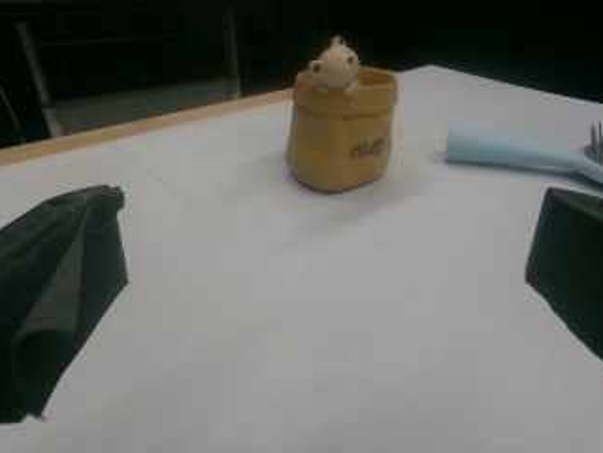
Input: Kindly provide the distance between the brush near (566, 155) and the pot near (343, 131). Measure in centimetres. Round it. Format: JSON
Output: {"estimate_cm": 19}
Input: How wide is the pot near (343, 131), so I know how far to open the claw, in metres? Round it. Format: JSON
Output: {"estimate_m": 0.07}
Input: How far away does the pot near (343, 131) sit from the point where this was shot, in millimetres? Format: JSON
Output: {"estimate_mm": 280}
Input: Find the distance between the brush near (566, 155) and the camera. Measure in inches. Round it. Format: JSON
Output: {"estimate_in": 13}
